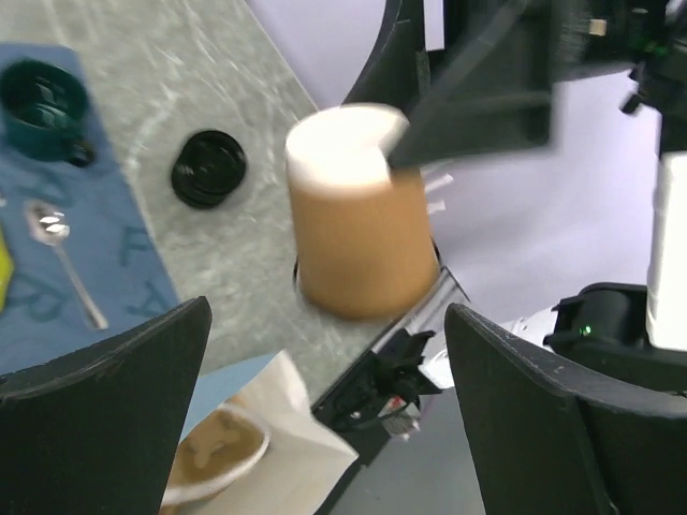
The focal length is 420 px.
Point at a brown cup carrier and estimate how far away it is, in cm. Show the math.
Position in the image: (368, 265)
Opposite edges: (348, 105), (374, 317)
Size in the image = √((374 - 348)² + (317 - 105)²) = 214 px
True size ≈ 11.0 cm
Depth = focal length × true size / size in the image = 420 × 11.0 / 214 = 21.6 cm
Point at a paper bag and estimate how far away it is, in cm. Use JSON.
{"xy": [306, 458], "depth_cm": 39.2}
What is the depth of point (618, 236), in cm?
63.3
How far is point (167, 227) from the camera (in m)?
0.58
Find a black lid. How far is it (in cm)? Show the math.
Position in the image: (208, 171)
Opposite edges: (186, 203), (231, 136)
Size in the image = √((231 - 186)² + (203 - 136)²) = 81 px
True size ≈ 11.2 cm
Depth = focal length × true size / size in the image = 420 × 11.2 / 81 = 58.1 cm
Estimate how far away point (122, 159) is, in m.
0.57
